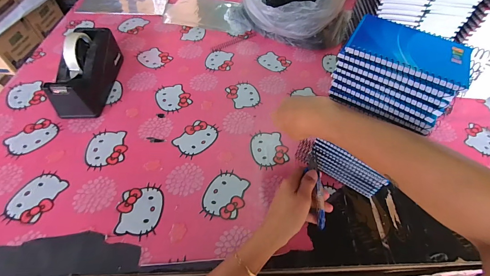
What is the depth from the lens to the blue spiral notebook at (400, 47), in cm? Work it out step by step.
Edges: (356, 27), (470, 70)
Real span parallel to the image plane ~ 14.5 cm
Span in pixels = sqrt((470 - 356)**2 + (70 - 27)**2) = 122 px
Focal length ~ 260 px
Depth = focal length * real span / span in pixels = 260 * 14.5 / 122 = 30.9 cm
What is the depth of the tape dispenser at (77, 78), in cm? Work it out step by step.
Edges: (105, 27), (62, 118)
Real span parallel to the image plane ~ 21.6 cm
Span in pixels = sqrt((105 - 62)**2 + (118 - 27)**2) = 101 px
Depth = focal length * real span / span in pixels = 260 * 21.6 / 101 = 55.6 cm
